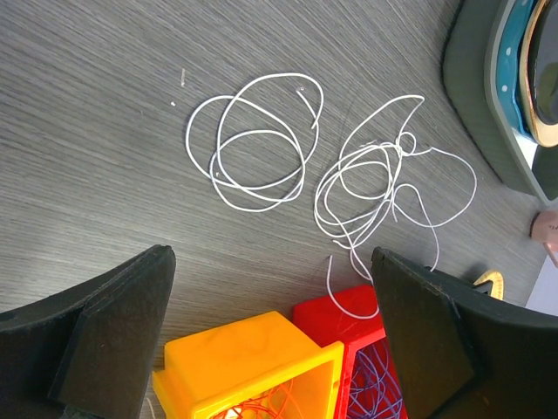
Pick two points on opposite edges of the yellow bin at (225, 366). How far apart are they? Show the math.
Physical size ≈ 12.6 cm
Edge pixels: (165, 365), (340, 365)
Size in pixels = 340 - 165 = 175 px
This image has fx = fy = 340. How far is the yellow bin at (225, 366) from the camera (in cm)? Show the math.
Distance from the camera = focal length * physical size / size in pixels = 340 * 12.6 / 175 = 24.5 cm
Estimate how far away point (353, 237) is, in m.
0.348
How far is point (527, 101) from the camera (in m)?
0.364
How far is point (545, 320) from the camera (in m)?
0.068
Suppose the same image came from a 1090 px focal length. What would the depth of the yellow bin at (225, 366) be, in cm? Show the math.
Distance from the camera = focal length * physical size / size in pixels = 1090 * 12.6 / 175 = 78.5 cm
